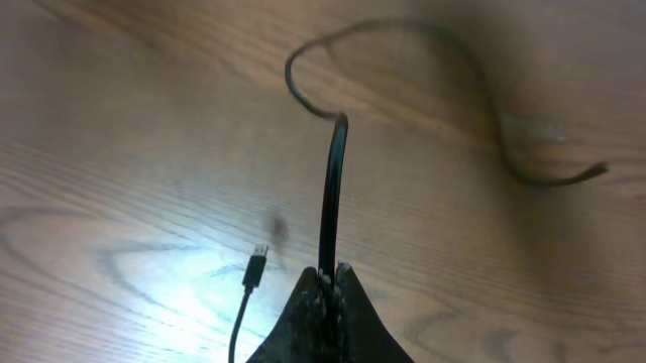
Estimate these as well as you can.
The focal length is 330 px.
Input: Point to the small plug, then give the depth in mm. Answer "N/A" if you can't see it.
Output: (256, 267), 344 millimetres
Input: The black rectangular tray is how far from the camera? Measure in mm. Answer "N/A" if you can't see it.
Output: N/A
Input: How far does the desk located at (101, 120) lie from the point of view of this shot? Measure in mm. Answer "N/A" if you can't see it.
Output: It's about 334 millimetres away.
Input: Does the gap between the lens and point (175, 262) exceed 200 millimetres? (Y/N)
Output: Y
